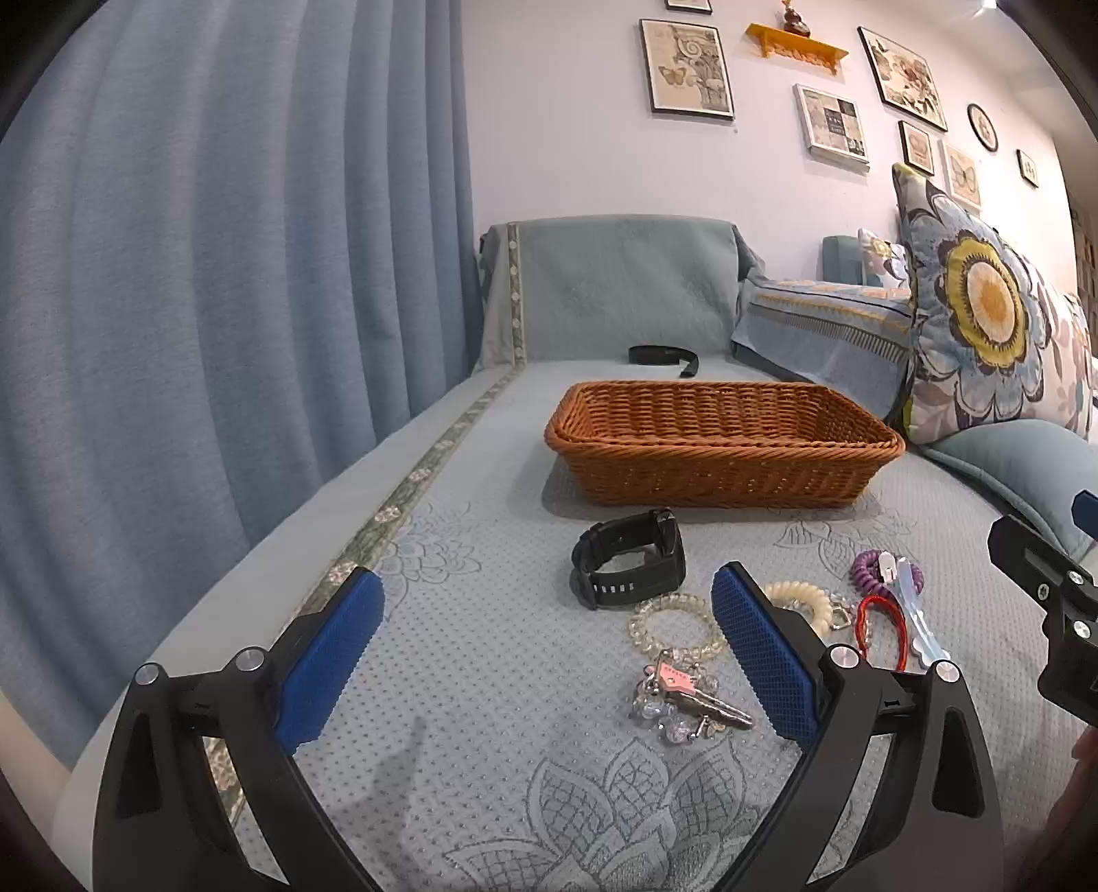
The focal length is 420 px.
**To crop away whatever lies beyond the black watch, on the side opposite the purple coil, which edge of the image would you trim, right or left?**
Left.

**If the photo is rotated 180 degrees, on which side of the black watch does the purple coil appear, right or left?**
Left.

